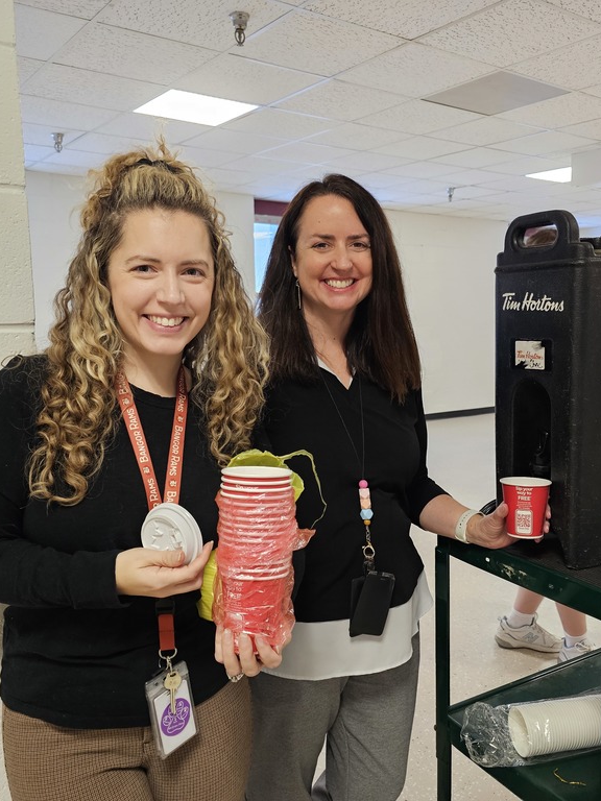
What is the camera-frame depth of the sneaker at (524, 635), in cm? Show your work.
Opposite edges: (495, 633), (561, 642)
Real size across the line of sight ~ 27.3 cm
Size in pixels = sqrt((561 - 495)**2 + (642 - 633)**2) = 67 px
Focal length ~ 710 px
Depth = focal length * real size / size in pixels = 710 * 27.3 / 67 = 289.3 cm
